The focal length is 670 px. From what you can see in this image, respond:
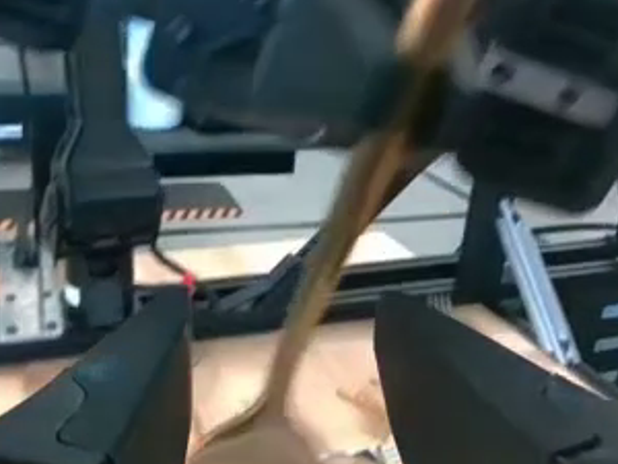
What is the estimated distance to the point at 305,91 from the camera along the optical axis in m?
0.110

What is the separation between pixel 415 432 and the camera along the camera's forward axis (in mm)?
93

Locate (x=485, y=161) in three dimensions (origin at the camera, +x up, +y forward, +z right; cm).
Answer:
(2.0, 19.2, 4.8)

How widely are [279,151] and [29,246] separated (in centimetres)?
43.6

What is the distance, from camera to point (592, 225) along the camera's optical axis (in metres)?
0.839

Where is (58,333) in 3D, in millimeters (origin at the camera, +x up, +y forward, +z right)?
(-80, 510, -197)

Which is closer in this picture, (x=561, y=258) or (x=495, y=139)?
(x=495, y=139)

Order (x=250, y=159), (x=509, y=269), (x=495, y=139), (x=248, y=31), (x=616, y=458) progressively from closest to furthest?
(x=616, y=458), (x=248, y=31), (x=495, y=139), (x=509, y=269), (x=250, y=159)

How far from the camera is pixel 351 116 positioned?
3.97 inches

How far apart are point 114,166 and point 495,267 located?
0.375 m

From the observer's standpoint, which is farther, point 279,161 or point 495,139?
point 279,161

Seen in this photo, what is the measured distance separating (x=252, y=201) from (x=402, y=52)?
2.991 metres

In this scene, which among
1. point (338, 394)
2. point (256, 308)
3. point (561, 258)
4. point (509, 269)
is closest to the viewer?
point (338, 394)

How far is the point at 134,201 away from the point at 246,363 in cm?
15.9

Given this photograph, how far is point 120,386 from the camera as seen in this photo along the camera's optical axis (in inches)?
2.77

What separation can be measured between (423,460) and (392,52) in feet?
0.183

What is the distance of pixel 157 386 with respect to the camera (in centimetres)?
7.4

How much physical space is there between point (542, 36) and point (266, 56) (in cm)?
9.3

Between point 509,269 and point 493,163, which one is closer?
point 493,163

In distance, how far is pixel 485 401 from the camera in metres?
0.074

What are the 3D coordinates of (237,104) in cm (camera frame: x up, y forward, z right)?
(2.5, 13.1, -1.4)

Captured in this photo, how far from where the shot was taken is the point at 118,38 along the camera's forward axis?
482 mm

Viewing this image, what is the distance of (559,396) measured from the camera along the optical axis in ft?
0.243
